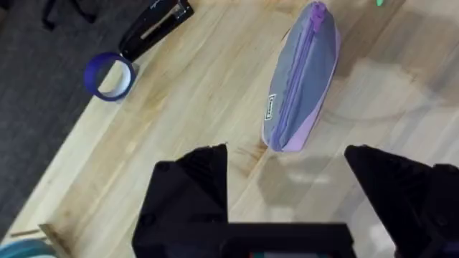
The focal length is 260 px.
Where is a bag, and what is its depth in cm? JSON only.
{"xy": [308, 57], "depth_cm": 34.8}
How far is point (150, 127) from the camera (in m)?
0.532
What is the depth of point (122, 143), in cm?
55.1
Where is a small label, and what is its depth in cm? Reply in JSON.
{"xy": [271, 97], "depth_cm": 39.5}
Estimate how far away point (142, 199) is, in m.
0.510
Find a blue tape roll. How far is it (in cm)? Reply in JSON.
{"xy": [109, 56], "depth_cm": 49.9}
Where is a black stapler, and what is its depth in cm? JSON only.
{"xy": [166, 13], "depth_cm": 52.4}
